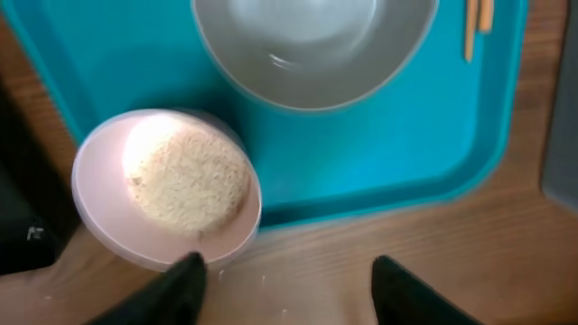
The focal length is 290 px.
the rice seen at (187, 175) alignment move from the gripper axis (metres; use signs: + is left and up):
[0.077, -0.034]
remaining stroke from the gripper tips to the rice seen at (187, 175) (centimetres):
12.6
